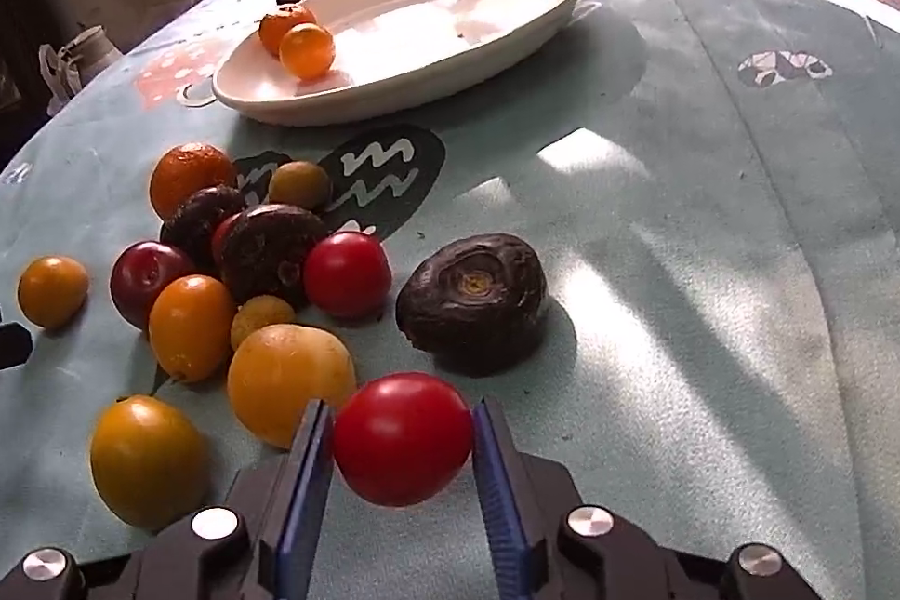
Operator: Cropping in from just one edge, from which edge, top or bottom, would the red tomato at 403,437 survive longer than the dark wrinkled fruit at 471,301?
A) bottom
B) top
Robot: B
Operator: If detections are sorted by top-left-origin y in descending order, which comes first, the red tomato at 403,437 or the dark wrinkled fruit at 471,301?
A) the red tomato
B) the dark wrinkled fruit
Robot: A
